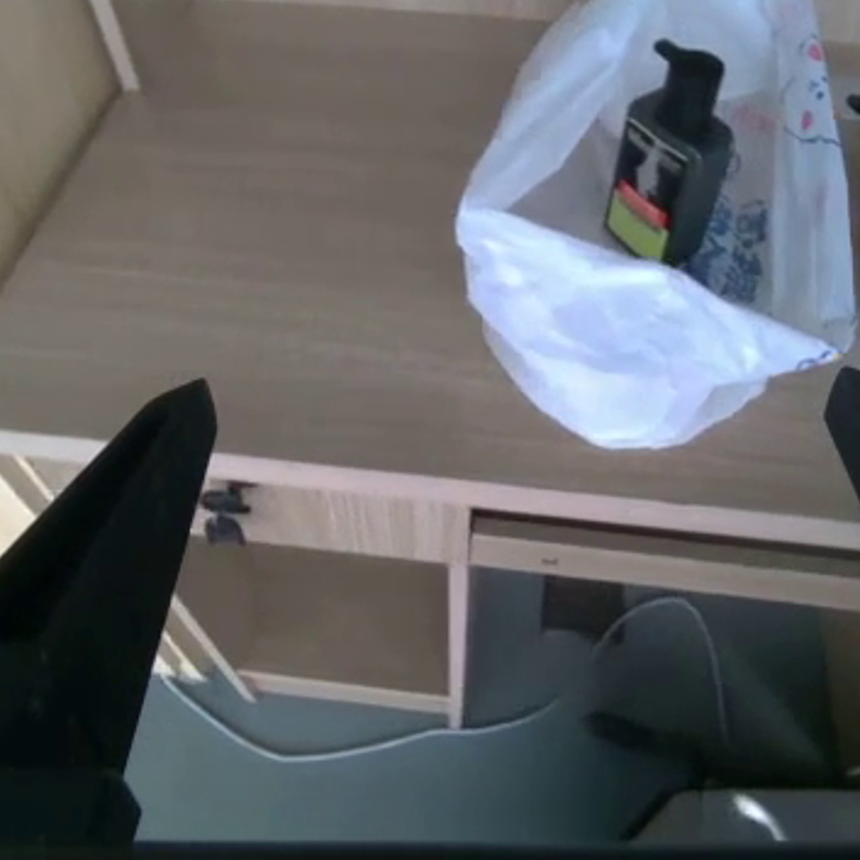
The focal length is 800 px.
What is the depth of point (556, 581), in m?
1.122
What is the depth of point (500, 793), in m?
0.980
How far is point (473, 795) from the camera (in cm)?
97.9
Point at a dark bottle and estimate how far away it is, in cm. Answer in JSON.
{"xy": [673, 154], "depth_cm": 44.8}
